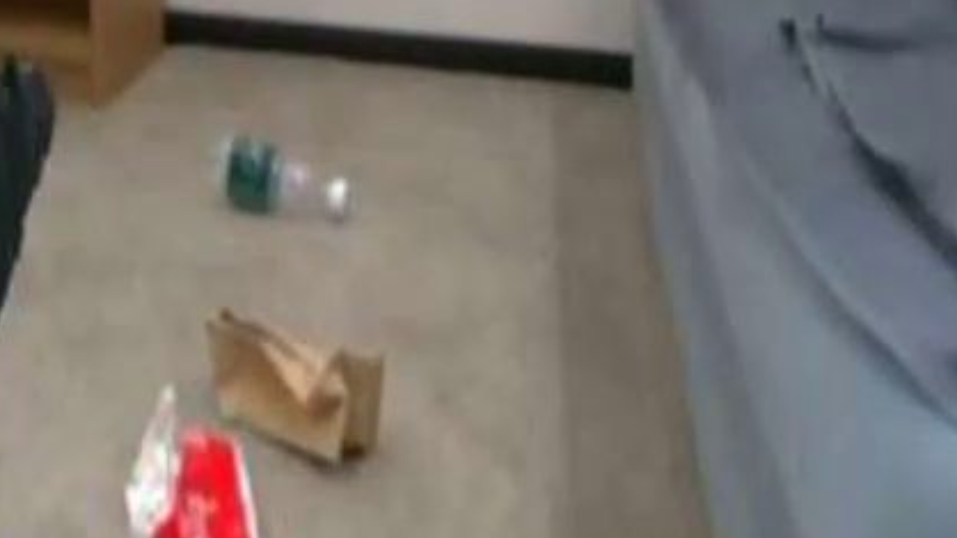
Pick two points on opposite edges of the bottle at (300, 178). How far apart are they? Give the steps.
True size ≈ 17.0 cm
Opposite edges: (215, 172), (350, 183)
Apparent size = √((350 - 215)² + (183 - 172)²) = 135 px
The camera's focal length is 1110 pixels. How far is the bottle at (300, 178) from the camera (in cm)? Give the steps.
Distance = focal length × true size / apparent size = 1110 × 17.0 / 135 = 139.8 cm
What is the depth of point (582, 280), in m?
1.32
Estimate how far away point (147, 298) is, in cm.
120.7
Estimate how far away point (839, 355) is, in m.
0.50
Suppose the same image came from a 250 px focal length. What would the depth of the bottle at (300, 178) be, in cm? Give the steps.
Distance = focal length × true size / apparent size = 250 × 17.0 / 135 = 31.5 cm
